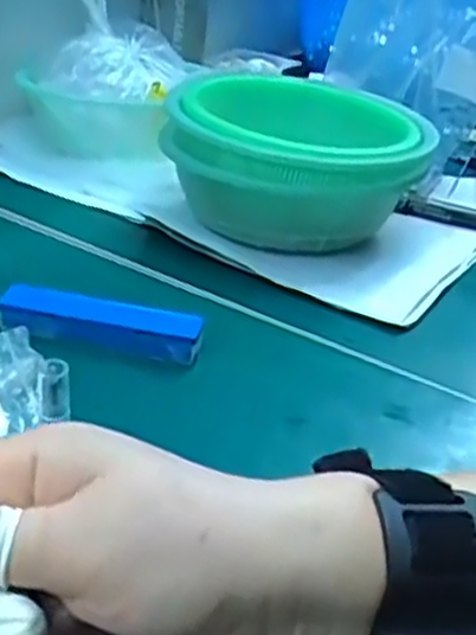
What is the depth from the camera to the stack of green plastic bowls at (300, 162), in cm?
59.6
